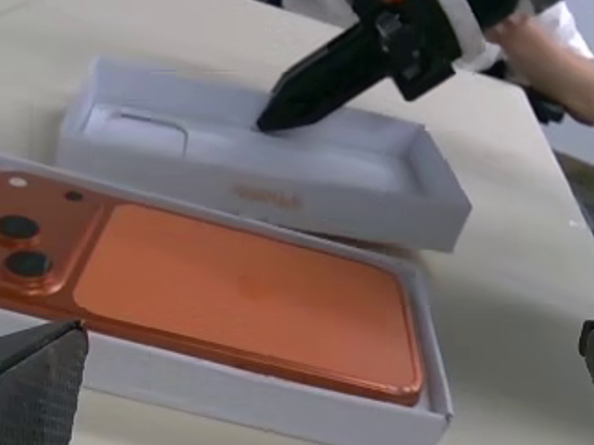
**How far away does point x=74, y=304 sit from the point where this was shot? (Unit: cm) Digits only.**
20.6

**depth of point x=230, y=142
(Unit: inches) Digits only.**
14.7

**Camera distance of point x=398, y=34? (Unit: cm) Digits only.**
34.0

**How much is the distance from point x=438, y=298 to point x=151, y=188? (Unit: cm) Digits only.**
13.2

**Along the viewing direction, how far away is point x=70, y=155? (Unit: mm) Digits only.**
304

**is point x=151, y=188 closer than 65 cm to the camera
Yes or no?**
yes

